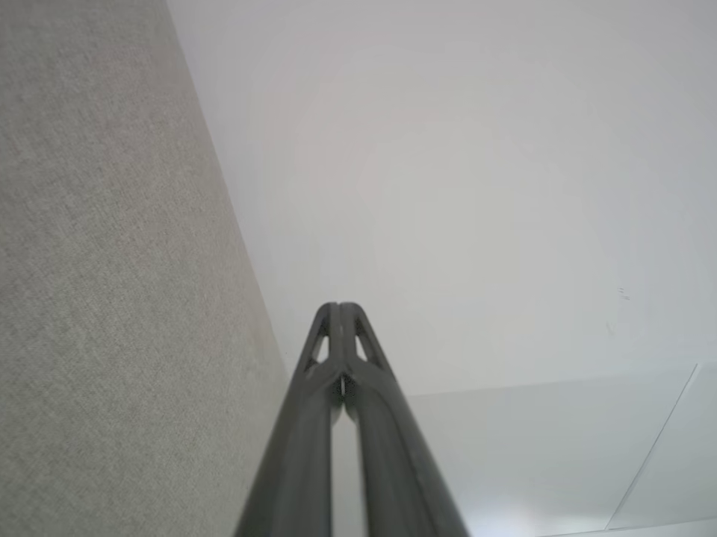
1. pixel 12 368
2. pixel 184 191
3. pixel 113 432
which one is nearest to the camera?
pixel 12 368

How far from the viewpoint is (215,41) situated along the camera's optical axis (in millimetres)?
468

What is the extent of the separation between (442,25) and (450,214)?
0.262 metres

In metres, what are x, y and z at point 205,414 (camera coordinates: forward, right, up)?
(0.281, -0.118, -0.112)

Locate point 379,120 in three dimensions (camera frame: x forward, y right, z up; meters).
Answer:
(0.519, 0.029, 0.211)

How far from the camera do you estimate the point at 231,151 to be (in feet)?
1.821

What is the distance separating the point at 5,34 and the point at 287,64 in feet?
1.257

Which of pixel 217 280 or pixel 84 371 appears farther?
pixel 217 280

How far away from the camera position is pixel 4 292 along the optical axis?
5.51 inches

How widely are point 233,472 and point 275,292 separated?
411mm

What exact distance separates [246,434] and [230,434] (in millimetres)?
35

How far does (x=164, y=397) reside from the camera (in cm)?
23.4

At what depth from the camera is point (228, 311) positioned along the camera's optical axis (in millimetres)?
346

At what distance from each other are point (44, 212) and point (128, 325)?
0.075m

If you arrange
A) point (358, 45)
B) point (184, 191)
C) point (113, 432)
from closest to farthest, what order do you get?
point (113, 432), point (184, 191), point (358, 45)

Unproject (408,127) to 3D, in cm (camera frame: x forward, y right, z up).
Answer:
(52.2, 7.0, 20.2)

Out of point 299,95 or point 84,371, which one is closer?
point 84,371

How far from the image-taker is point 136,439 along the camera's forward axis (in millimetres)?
205

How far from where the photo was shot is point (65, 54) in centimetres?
18.0

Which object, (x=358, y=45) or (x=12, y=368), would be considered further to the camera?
(x=358, y=45)

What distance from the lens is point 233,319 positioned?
0.355 metres

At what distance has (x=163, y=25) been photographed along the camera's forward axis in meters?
0.296

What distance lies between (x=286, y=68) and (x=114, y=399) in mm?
454
